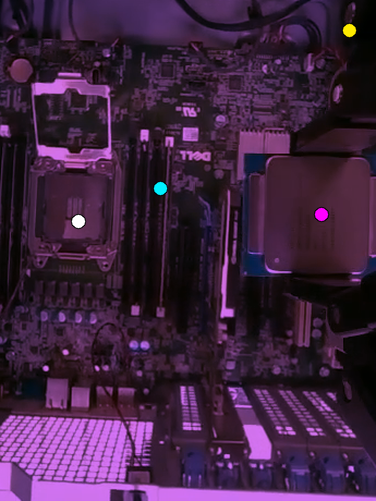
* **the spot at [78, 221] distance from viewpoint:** 0.361 metres
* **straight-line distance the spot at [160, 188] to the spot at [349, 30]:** 0.259 metres
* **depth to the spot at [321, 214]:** 0.158 metres
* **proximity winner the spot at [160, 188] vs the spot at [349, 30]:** The spot at [349, 30]
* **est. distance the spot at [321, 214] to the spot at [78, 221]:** 0.247 metres
